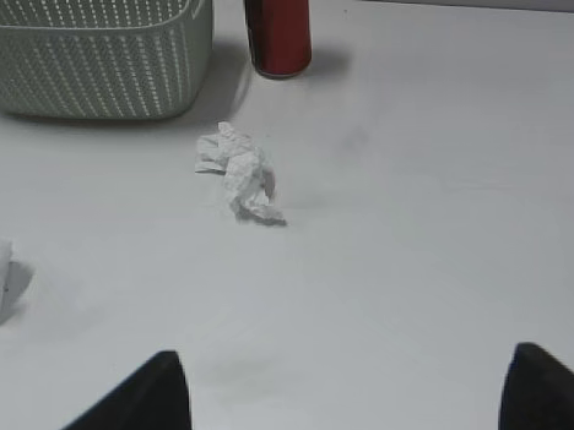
In the pointing direction, the distance still to close between the jaws and the basket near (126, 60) is 14 in.
The basket lies to the gripper's left.
